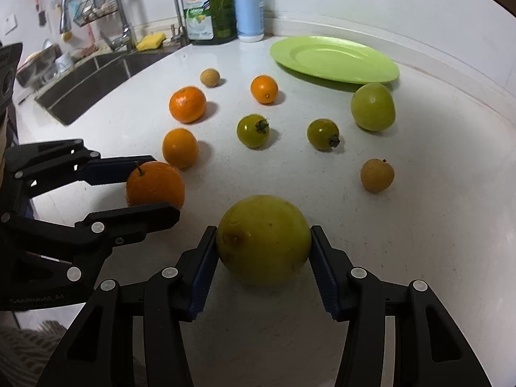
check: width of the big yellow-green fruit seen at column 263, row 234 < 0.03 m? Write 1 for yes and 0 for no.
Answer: 0
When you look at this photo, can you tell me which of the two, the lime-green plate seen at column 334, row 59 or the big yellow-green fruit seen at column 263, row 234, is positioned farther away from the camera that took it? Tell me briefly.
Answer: The lime-green plate is deeper.
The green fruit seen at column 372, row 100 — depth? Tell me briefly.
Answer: Depth: 0.181 m.
